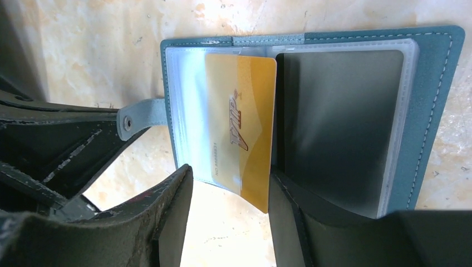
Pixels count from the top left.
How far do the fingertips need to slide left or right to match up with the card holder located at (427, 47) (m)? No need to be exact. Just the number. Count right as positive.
0.08
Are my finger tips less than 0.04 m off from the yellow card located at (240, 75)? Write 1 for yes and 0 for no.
0
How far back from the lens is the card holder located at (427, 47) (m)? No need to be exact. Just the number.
0.09
